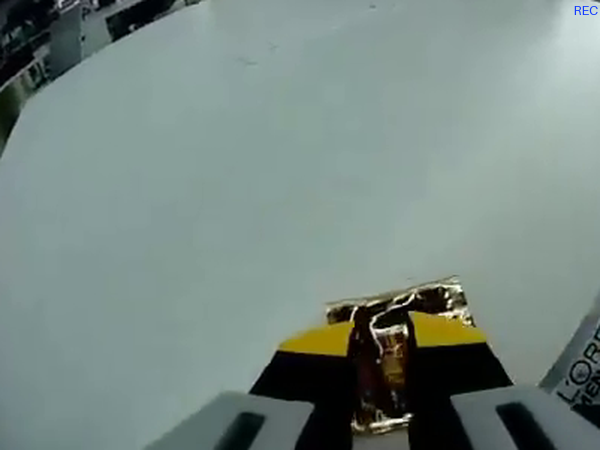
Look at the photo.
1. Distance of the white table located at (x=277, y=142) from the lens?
22.2 centimetres
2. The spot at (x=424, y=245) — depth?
15.1 centimetres
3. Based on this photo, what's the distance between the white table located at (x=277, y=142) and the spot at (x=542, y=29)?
44.3 centimetres
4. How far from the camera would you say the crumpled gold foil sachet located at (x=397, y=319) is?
13.1 centimetres
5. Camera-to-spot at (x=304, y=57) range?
30.8 centimetres
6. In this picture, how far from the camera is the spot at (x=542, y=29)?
30.1 centimetres
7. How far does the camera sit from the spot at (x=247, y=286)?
15.9 centimetres
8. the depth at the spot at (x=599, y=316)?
9.8 centimetres
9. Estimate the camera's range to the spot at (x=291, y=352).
9.0 centimetres
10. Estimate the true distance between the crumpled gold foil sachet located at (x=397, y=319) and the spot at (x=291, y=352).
6.1 centimetres
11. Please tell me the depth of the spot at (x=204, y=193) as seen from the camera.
20.5 centimetres
